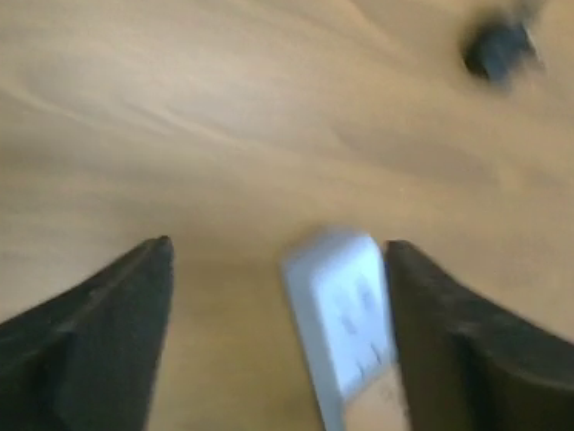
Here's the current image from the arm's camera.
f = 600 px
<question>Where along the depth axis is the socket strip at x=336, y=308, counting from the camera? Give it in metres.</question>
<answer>0.297 metres</answer>
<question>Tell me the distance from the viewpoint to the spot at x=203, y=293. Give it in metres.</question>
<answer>0.273 metres</answer>
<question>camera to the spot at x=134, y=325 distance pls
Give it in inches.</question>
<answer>4.6 inches</answer>
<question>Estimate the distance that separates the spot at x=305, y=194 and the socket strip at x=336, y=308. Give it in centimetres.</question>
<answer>5.8 centimetres</answer>
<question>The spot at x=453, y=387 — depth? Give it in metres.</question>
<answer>0.086 metres</answer>
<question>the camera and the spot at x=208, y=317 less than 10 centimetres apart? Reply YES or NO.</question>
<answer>NO</answer>
